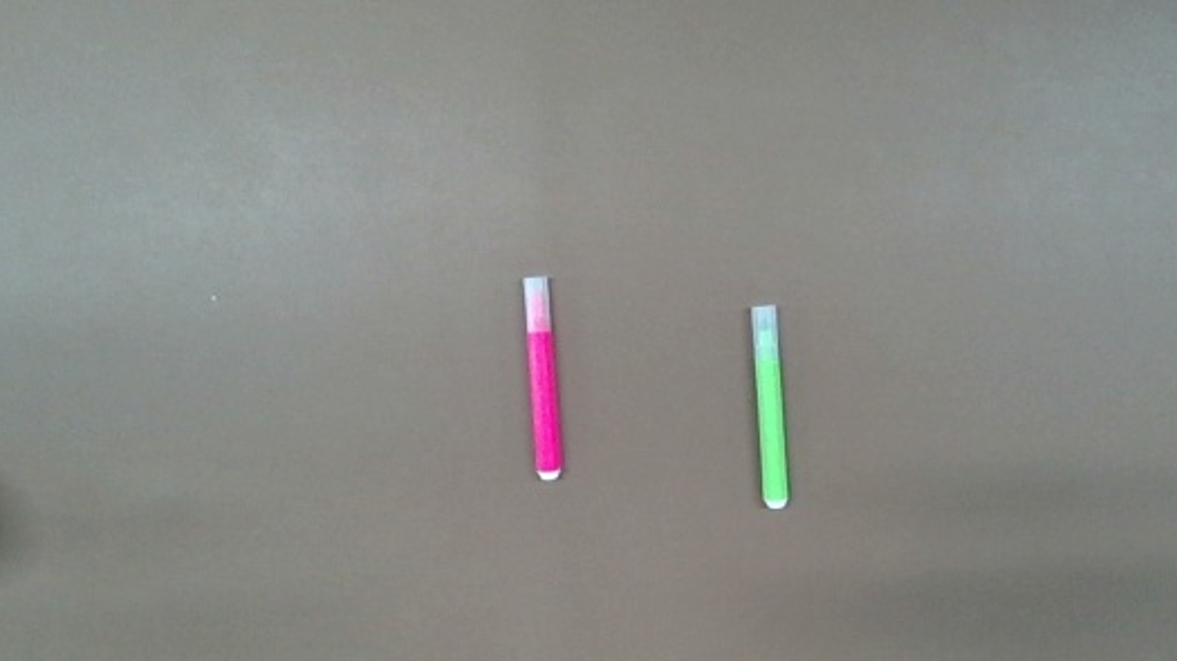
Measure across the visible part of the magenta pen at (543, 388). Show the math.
Physical size ≈ 13.3 cm
Endpoints: (535, 279), (551, 480)
Apparent size = sqrt((551 - 535)^2 + (480 - 279)^2) = 202 px
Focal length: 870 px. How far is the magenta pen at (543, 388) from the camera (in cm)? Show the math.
Depth = focal length * physical size / apparent size = 870 * 13.3 / 202 = 57.3 cm
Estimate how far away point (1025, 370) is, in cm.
55.7
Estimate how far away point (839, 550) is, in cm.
58.2
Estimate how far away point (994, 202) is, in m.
0.54
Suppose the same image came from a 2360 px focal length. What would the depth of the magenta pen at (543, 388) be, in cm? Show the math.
Depth = focal length * physical size / apparent size = 2360 * 13.3 / 202 = 155.4 cm
